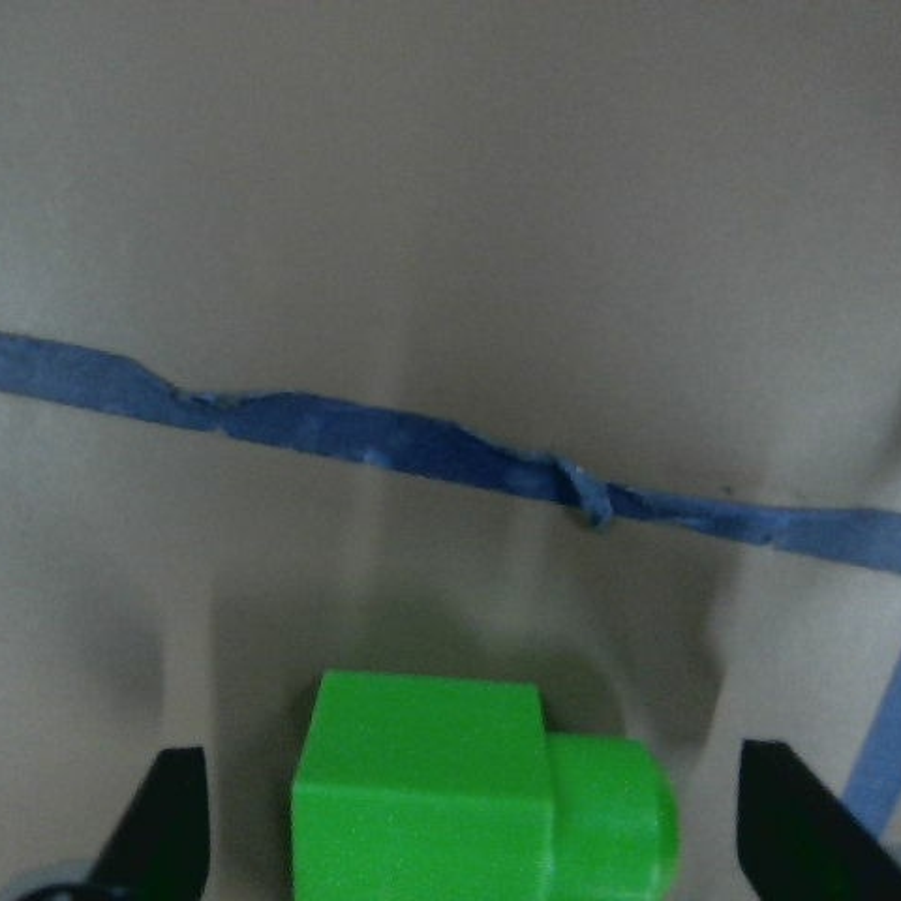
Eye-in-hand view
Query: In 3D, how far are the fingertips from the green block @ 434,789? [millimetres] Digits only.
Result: 39
